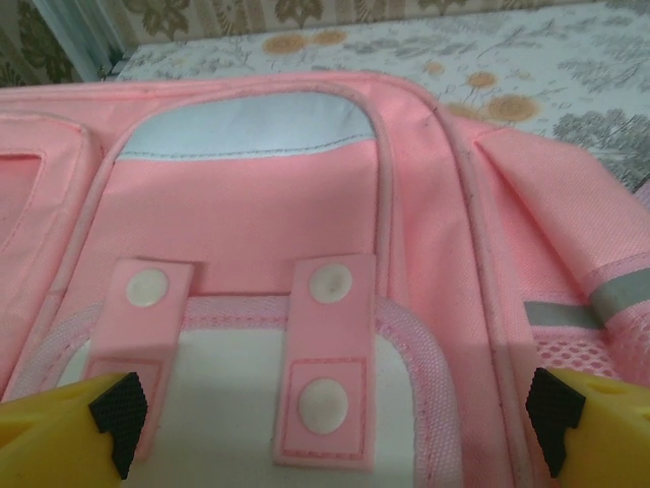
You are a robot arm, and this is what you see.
Straight-line distance from the fingertips of the gripper to the pink plastic buckle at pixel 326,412: at most 2 cm? Reply YES or NO.
=> YES.
what move in the camera's directions, left/right, up/down and forward/back, gets the bag at pixel 335,269 to where the pink plastic buckle at pixel 326,412 is?
=> Left by 0.3 cm; down by 3.3 cm; back by 2.0 cm.
